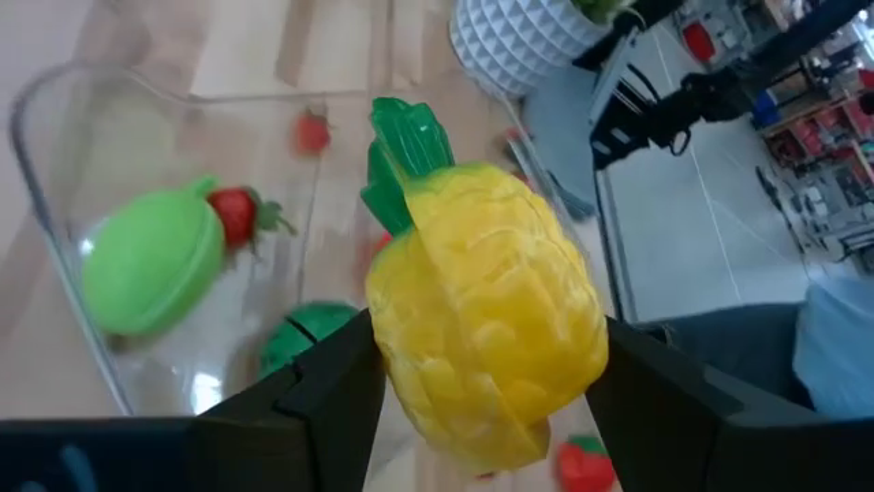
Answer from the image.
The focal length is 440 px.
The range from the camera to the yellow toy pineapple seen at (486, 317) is 7.4 cm.
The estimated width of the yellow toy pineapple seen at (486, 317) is 4.0 cm.
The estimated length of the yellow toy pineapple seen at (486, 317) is 7.5 cm.
